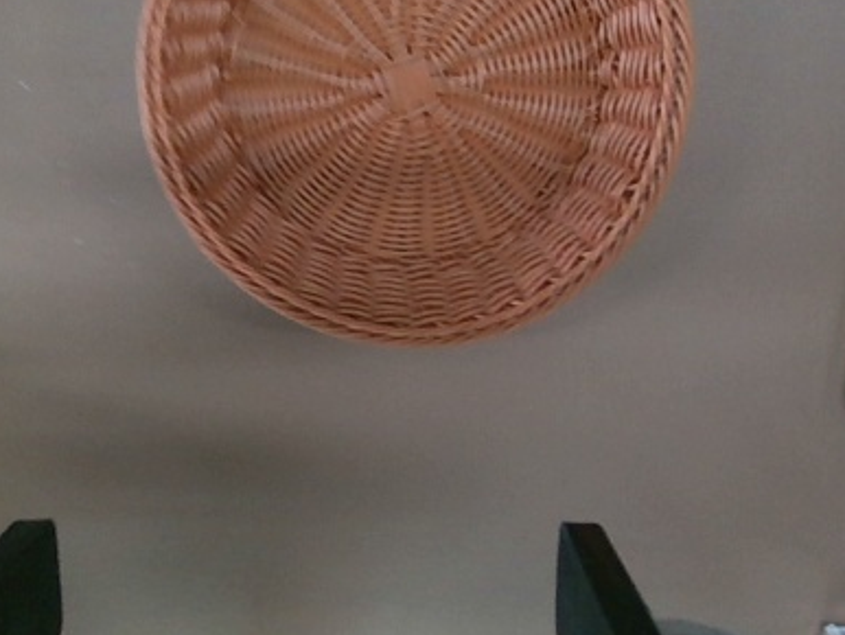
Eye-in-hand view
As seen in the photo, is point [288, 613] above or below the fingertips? In the photo, point [288, 613] is below the fingertips.
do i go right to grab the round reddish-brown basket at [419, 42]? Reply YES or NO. YES
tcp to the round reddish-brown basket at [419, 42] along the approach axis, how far Still 0.343 m.
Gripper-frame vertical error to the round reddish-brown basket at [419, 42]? Move the gripper 0.122 m up.
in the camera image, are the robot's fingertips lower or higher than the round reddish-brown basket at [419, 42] In the camera image, the robot's fingertips appear lower than the round reddish-brown basket at [419, 42].
